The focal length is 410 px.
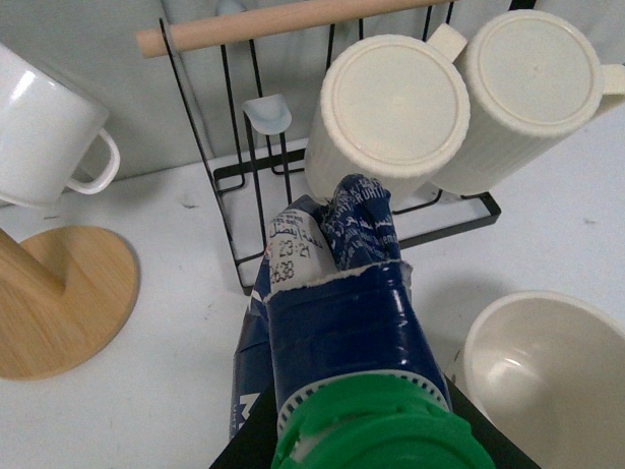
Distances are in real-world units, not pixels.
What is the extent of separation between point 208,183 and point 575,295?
1.055ft

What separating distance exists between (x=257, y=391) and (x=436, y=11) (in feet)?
0.912

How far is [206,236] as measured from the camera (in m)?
0.344

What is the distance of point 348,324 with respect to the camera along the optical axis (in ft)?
0.195

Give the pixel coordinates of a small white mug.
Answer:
[38, 126]

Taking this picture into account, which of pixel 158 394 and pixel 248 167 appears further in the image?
pixel 248 167

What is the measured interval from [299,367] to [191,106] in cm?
30.1

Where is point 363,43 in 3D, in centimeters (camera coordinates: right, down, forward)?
(2.5, -9.4, 20.1)

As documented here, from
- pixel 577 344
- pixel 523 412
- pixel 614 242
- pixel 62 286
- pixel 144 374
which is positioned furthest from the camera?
pixel 614 242

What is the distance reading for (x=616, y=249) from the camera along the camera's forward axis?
0.338m

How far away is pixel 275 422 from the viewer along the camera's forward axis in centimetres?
6.6

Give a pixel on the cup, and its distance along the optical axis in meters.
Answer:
(552,365), 0.256 meters

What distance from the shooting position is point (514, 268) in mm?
328

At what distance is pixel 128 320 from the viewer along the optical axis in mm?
301

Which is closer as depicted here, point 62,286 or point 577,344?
point 577,344

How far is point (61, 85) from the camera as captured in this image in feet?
0.675

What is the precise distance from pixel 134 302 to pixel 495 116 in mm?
272

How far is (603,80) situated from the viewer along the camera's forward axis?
0.215 meters

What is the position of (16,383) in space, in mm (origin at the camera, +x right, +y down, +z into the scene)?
(-206, 103, 276)
